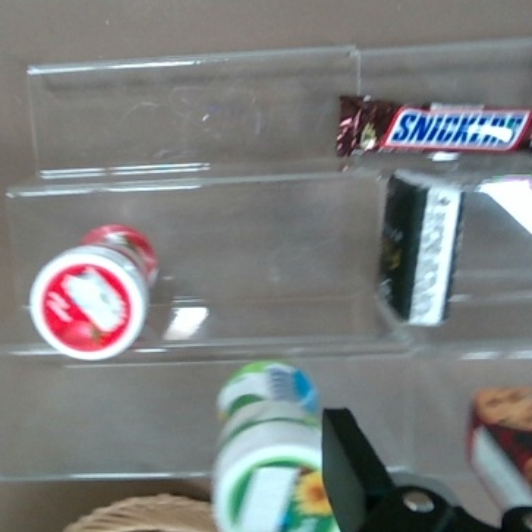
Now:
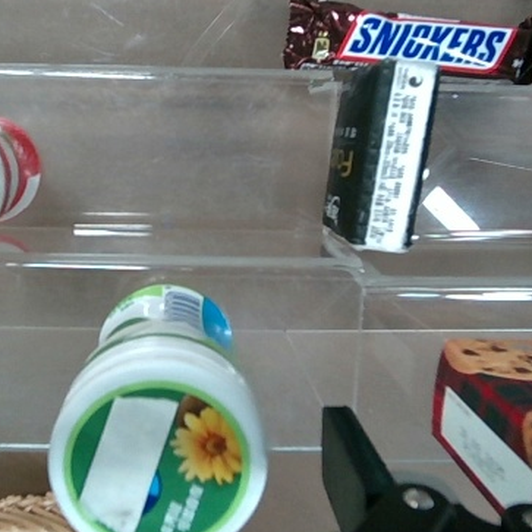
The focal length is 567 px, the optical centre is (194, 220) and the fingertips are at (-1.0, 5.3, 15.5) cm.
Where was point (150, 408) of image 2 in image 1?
[278, 473]
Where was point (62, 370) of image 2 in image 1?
[191, 422]
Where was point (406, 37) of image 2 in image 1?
[439, 126]
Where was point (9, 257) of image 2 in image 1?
[151, 344]
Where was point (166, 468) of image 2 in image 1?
[289, 508]
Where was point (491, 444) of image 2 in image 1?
[507, 475]
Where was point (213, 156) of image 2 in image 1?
[287, 242]
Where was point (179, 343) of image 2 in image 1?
[290, 426]
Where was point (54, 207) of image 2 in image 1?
[167, 288]
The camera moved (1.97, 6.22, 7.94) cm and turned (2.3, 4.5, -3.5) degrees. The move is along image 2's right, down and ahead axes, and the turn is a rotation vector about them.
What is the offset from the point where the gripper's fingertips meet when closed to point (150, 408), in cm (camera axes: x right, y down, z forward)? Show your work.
Match in image 1: (278, 473)
Lens distortion: small
Corrected for the turn = (278, 473) rotated by (-2.3, -4.5, 3.5) degrees = (218, 502)
Parallax in y = 502 - 408 = 94 px
Pixels from centre = 502 - 220 = 282 px
Depth = (focal length * move down - pixels from centre * move ahead) / parallax = (567 * 6.22 - 282 * 7.94) / 94 = (3526.74 - 2239.08) / 94 = 1287.66 / 94 = 13.7 cm
Right of the camera = (x - centre x) * depth / focal length = (150 - 194) * 13.7 / 567 = -1.1 cm
Down from the camera = (y - centre y) * depth / focal length = (408 - 220) * 13.7 / 567 = 4.5 cm
Offset = (right, down, depth) - fingertips = (-1.1, 4.5, 13.7) - (-1.0, 5.3, 15.5) = (-0.1, -0.8, -1.8) cm
Would closing now pinch that exact spot? yes
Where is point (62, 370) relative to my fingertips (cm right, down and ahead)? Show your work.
Match in image 1: (191, 422)
Lens distortion: small
Corrected for the turn = (191, 422) rotated by (-2.3, -4.5, 3.5) degrees = (133, 447)
Parallax in y = 447 - 370 = 77 px
Pixels from centre = 447 - 220 = 227 px
Depth = (focal length * move down - pixels from centre * move ahead) / parallax = (567 * 6.22 - 227 * 7.94) / 77 = (3526.74 - 1802.38) / 77 = 1724.36 / 77 = 22.4 cm
Right of the camera = (x - centre x) * depth / focal length = (62 - 194) * 22.4 / 567 = -5.2 cm
Down from the camera = (y - centre y) * depth / focal length = (370 - 220) * 22.4 / 567 = 5.9 cm
Offset = (right, down, depth) - fingertips = (-5.2, 5.9, 22.4) - (-1.0, 5.3, 15.5) = (-4.2, 0.6, 6.9) cm
Would closing now pinch that exact spot? no
